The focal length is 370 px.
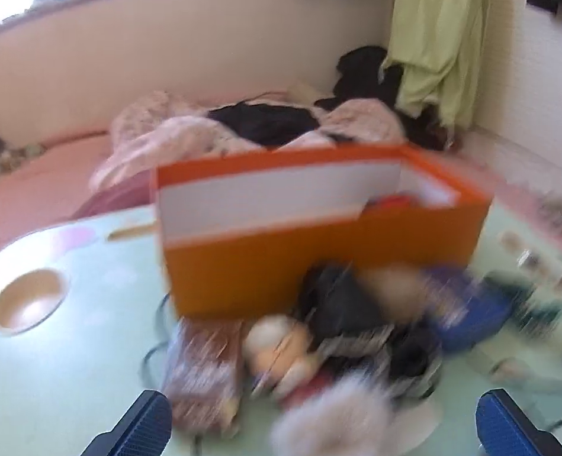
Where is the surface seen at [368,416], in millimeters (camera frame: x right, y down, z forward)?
(34, 74, 128)

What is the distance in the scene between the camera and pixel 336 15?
4.148 feet

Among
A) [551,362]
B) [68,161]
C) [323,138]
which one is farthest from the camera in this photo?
[68,161]

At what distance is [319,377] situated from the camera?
163 millimetres

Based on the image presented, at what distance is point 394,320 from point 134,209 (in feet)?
0.89

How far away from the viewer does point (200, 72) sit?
1255mm

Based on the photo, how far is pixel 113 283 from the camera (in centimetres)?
24.8

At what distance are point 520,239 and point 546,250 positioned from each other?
3.1cm

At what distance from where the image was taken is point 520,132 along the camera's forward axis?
0.88 meters

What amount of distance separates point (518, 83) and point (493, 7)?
269 millimetres

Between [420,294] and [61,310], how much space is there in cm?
23.9

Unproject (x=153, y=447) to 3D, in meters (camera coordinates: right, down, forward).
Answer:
(-0.040, 0.062, 0.090)

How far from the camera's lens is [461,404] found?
161mm

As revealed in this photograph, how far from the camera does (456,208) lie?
0.22 meters

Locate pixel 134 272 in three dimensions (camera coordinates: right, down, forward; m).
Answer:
(-0.110, 0.030, 0.258)

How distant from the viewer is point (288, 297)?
0.21 meters

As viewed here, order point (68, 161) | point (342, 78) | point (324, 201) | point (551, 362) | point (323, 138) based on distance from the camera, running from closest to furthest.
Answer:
1. point (551, 362)
2. point (324, 201)
3. point (323, 138)
4. point (68, 161)
5. point (342, 78)

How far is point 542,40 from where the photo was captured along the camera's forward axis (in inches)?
28.52

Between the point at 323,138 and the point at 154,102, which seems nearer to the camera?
the point at 323,138

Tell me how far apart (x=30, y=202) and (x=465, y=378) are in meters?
1.00

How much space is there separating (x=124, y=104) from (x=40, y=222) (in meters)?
0.67

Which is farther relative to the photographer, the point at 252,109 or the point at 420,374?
the point at 252,109

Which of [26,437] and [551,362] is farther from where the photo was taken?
[551,362]
